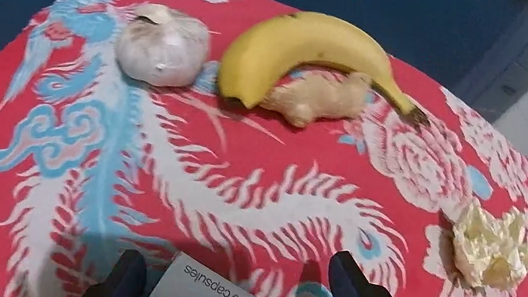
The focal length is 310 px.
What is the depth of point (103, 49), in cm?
17.4
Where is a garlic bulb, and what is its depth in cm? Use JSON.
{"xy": [163, 47], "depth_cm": 14.4}
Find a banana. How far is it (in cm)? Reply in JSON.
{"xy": [284, 42], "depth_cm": 17.0}
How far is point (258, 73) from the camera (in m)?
0.158
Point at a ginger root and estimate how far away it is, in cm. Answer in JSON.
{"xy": [314, 96], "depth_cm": 16.7}
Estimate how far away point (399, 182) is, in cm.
18.1
